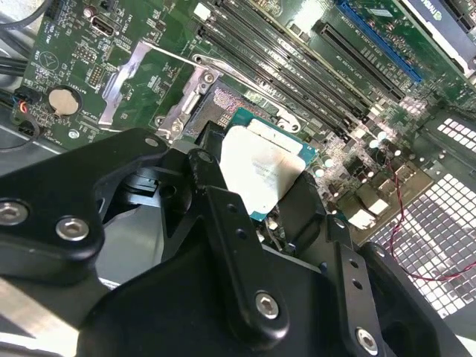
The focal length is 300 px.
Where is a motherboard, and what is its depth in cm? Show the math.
Position in the image: (349, 76)
Edges: (33, 116), (433, 116)
Span in the image = 433 - 33 = 400 px
True span ≈ 32.8 cm
Distance = focal length × true span / span in the image = 300 × 32.8 / 400 = 24.6 cm
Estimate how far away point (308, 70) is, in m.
0.22
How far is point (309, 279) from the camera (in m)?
0.09
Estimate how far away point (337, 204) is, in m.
0.29
